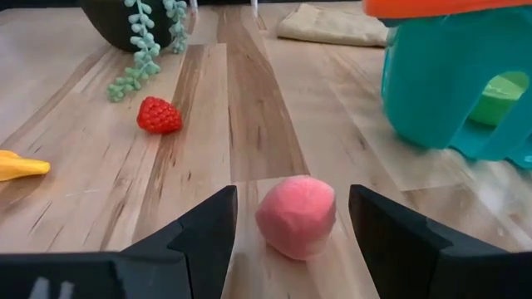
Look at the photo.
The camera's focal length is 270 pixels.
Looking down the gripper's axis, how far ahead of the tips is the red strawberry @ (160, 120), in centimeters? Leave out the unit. 7
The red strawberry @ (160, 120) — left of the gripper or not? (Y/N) Y
